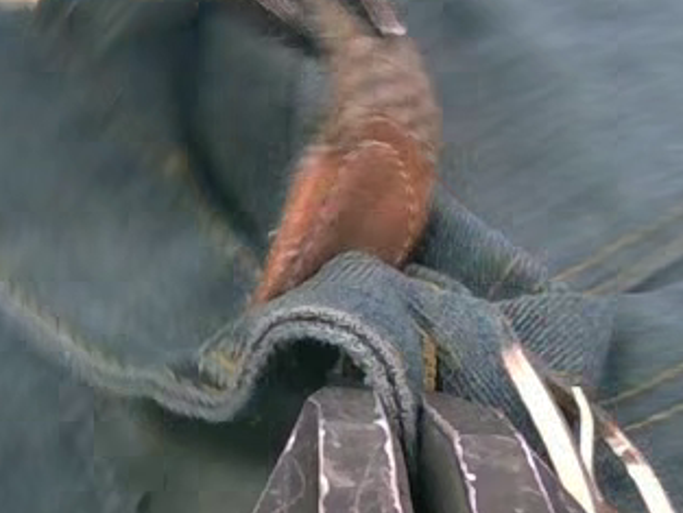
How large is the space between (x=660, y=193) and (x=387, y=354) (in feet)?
0.33

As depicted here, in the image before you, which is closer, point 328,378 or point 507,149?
point 328,378

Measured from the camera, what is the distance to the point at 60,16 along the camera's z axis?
0.564 feet

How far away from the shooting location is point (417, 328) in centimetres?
10.8

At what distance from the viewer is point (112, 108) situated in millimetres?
170

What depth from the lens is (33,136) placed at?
0.16 meters

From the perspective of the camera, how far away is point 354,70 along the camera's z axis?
13.4cm

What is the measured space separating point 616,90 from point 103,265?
0.12m

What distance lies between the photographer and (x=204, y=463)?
0.13 meters

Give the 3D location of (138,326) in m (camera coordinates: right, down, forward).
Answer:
(-0.033, 0.012, 0.141)

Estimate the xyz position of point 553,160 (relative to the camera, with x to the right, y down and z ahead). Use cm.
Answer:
(4.4, -2.0, 18.0)

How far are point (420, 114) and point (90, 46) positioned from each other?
0.245 ft

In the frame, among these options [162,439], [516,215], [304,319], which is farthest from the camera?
[516,215]

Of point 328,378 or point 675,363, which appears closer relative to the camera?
point 328,378

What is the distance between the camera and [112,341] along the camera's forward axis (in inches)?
5.37

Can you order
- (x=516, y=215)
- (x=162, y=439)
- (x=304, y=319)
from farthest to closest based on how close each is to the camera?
1. (x=516, y=215)
2. (x=162, y=439)
3. (x=304, y=319)

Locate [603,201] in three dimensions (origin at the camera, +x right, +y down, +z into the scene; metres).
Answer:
(0.053, -0.011, 0.173)

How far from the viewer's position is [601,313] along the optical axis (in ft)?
0.48

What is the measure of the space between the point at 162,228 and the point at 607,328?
8.2 centimetres

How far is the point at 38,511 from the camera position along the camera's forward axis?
13.0 cm

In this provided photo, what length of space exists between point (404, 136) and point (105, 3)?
0.08 metres

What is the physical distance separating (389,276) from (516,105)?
0.09 m
